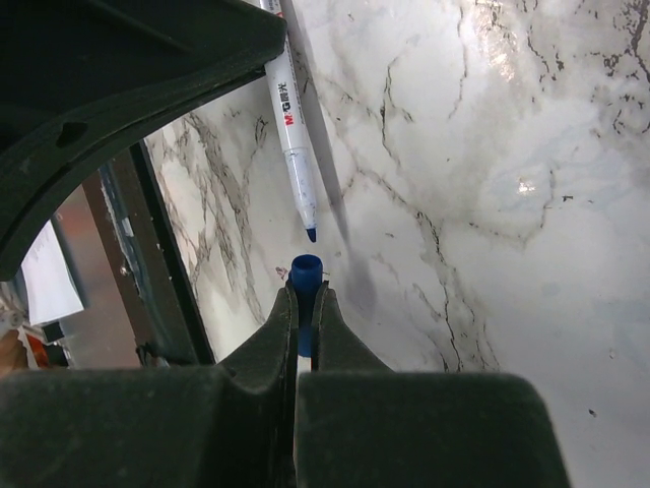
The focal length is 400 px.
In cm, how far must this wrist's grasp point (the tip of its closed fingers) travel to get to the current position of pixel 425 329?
4.4

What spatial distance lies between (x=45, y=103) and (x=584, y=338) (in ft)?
0.52

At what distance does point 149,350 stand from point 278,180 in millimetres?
261

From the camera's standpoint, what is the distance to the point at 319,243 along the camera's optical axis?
176 millimetres

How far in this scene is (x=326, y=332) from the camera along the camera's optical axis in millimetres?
96

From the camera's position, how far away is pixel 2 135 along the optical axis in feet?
0.30

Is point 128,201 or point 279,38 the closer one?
point 279,38

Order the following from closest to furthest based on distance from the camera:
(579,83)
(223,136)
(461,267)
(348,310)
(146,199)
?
(579,83)
(461,267)
(348,310)
(223,136)
(146,199)

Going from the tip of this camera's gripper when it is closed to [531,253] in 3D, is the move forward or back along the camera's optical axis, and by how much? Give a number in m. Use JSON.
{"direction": "back", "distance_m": 0.034}

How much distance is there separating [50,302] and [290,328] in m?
0.68

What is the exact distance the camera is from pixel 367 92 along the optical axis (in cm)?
13.7

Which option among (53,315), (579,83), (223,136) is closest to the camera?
(579,83)

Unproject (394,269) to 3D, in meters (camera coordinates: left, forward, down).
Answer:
(-0.025, 0.151, 0.009)

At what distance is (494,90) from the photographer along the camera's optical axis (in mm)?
109

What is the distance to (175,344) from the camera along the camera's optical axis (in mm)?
332

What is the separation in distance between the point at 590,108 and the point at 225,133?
0.518 ft

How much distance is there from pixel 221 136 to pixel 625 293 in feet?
0.59

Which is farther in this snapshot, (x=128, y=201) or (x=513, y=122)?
(x=128, y=201)

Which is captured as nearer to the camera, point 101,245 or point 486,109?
point 486,109

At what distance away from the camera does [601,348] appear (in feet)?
0.36

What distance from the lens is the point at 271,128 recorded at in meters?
0.18

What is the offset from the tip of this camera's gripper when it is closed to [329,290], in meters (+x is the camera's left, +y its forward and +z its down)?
(-0.007, -0.011, -0.005)

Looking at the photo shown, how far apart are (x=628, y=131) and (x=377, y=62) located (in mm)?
75

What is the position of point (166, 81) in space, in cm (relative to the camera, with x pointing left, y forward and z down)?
(4.8, 11.7, -4.9)

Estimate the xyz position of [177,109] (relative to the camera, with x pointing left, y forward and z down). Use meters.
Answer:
(0.050, 0.132, -0.046)

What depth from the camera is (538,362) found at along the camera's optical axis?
0.402 feet

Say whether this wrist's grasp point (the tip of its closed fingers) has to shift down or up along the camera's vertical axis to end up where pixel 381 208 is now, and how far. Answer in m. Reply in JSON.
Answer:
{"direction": "up", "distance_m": 0.033}
